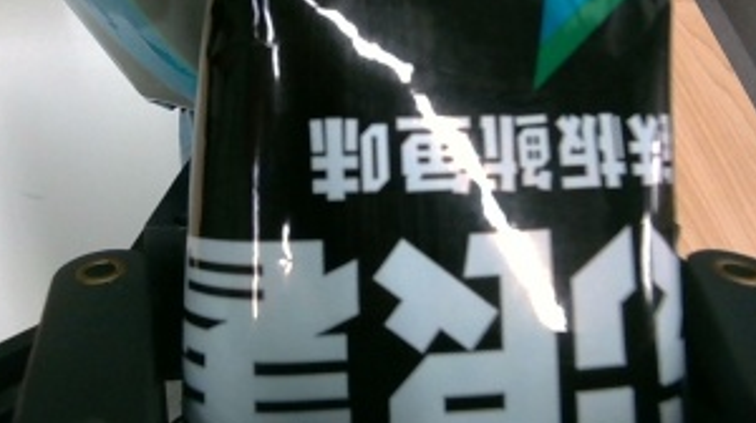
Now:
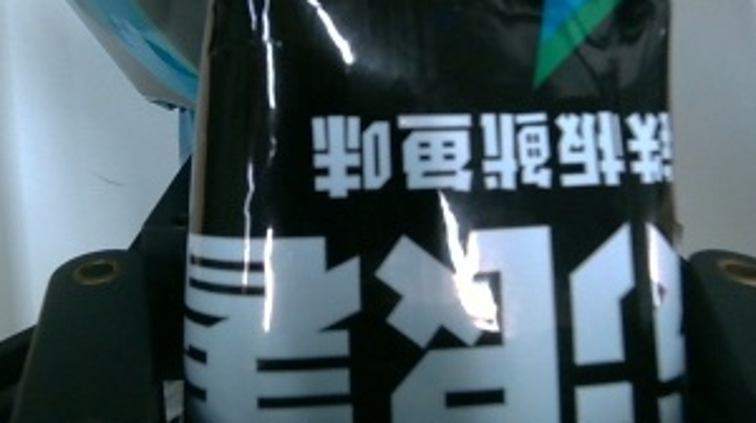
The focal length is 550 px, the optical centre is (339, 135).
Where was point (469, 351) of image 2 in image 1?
moved
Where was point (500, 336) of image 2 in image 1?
moved
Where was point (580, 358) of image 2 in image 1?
moved
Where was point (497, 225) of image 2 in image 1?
moved
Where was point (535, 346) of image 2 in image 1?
moved
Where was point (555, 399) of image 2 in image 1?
moved
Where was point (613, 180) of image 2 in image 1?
moved
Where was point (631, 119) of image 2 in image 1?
moved
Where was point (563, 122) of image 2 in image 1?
moved
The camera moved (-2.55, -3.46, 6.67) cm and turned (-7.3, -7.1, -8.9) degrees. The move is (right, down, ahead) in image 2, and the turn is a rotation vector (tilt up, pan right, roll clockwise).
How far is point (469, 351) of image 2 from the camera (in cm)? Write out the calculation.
In image 1: it moved, so can't triangulate
Depth ≈ 5.8 cm
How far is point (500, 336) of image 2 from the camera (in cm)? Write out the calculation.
In image 1: it moved, so can't triangulate
Depth ≈ 5.8 cm
